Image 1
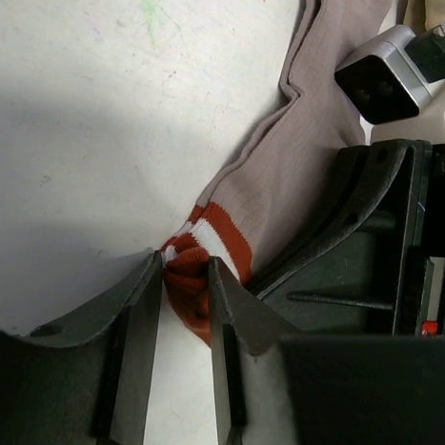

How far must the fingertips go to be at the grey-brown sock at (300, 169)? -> 0.092 m
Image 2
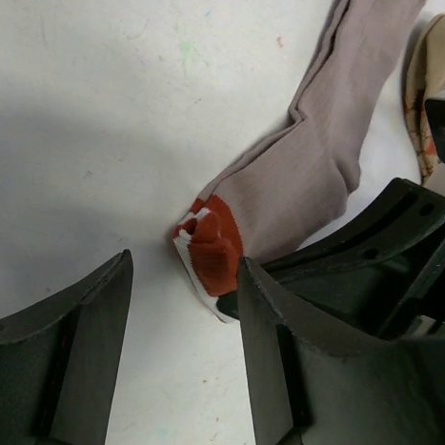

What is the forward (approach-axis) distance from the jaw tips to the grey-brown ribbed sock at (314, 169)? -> 0.102 m
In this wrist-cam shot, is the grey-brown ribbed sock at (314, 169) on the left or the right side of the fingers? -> right
